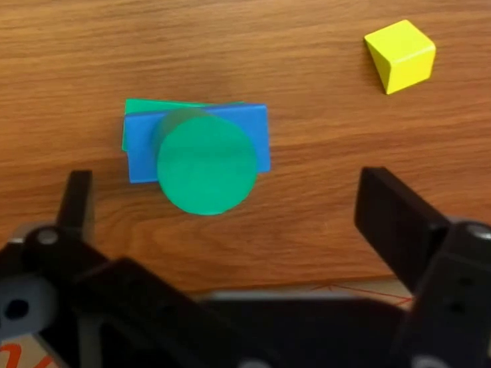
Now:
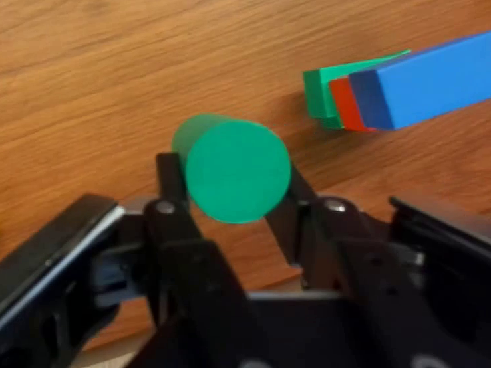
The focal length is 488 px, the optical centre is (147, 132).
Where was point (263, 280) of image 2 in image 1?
hidden
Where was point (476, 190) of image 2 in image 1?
[293, 261]
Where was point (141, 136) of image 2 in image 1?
out of view
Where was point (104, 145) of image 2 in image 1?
out of view
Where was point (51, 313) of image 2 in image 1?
on the gripper
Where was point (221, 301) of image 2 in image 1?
on the gripper
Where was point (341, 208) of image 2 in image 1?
on the gripper
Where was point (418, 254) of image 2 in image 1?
on the gripper
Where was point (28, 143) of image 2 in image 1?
out of view
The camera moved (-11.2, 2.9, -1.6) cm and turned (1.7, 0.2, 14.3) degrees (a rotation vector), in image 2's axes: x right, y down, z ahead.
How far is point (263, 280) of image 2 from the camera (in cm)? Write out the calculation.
In image 1: hidden, so can't triangulate
Estimated depth: about 33.8 cm
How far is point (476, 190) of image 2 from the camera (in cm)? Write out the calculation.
In image 1: (293, 261)
Lens distortion: small
Without the rotation = (293, 261) rotated by (-1.7, -0.2, -14.3) degrees = (321, 236)
Shift in x = 321 - 476 = -155 px
Pixels from centre = 321 - 147 = 174 px
Depth = (focal length * move right - pixels from centre * move ahead) / shift = (488 * (-11.2) - 174 * (-1.6)) / (-155) = (-5465.6 - (-278.4)) / (-155) = -5187.2 / (-155) = 33.5 cm
